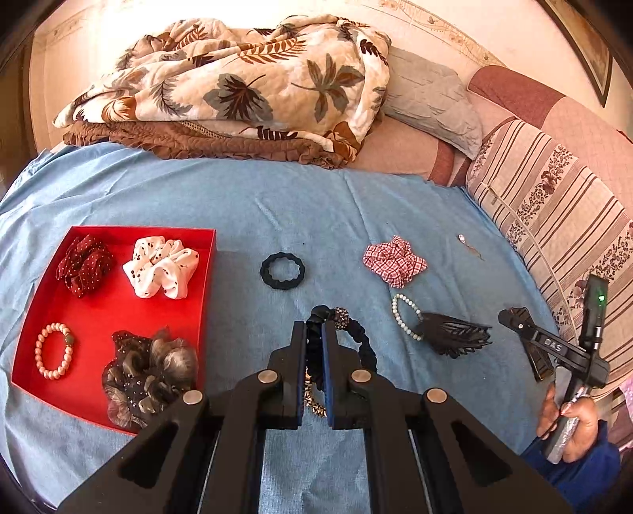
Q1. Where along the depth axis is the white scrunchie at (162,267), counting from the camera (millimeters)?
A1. 208 millimeters.

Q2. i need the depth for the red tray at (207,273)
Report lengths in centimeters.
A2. 23.6 centimeters.

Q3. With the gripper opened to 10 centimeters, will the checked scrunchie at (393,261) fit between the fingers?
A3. Yes.

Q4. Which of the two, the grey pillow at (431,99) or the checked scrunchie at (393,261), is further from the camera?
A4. The grey pillow.

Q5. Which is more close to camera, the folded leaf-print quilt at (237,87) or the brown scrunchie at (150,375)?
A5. The brown scrunchie.

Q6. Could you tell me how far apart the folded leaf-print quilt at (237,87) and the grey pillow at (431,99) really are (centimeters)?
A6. 46.6 centimeters.

